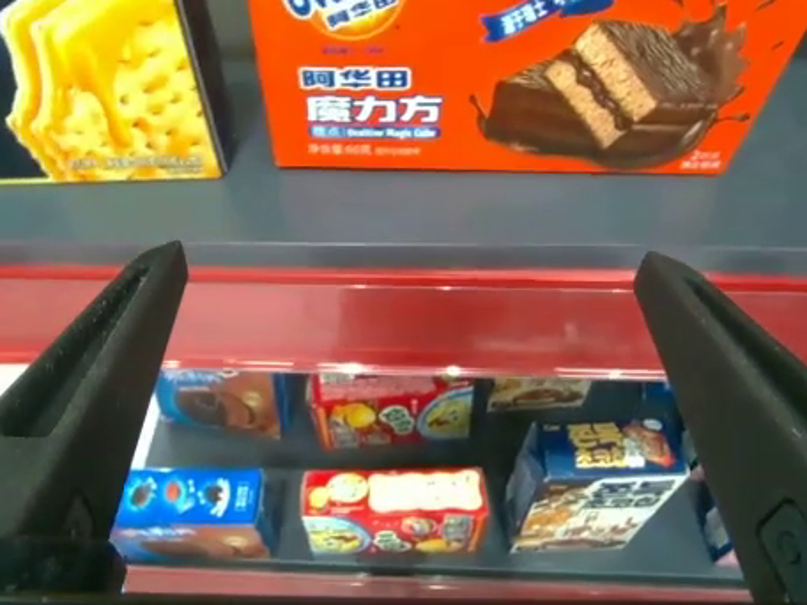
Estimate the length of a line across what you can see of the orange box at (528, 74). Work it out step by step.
Actual size ≈ 16.2 cm
Edges: (261, 74), (777, 74)
Size in the image = 777 - 261 = 516 px
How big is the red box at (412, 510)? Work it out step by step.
Actual size ≈ 13.9 cm
Edges: (303, 513), (487, 509)
Size in the image = sqrt((487 - 303)^2 + (513 - 509)^2) = 184 px
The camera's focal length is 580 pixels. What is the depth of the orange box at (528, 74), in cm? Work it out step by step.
Depth = focal length * actual size / size in the image = 580 * 16.2 / 516 = 18.2 cm
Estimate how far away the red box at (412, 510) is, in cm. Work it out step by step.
Depth = focal length * actual size / size in the image = 580 * 13.9 / 184 = 43.8 cm
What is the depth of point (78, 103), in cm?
19.2
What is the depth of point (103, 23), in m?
0.173
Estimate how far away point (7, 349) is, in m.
0.206
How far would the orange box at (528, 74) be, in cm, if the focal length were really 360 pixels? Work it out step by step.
Depth = focal length * actual size / size in the image = 360 * 16.2 / 516 = 11.3 cm
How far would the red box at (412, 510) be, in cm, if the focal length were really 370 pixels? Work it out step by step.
Depth = focal length * actual size / size in the image = 370 * 13.9 / 184 = 28.0 cm
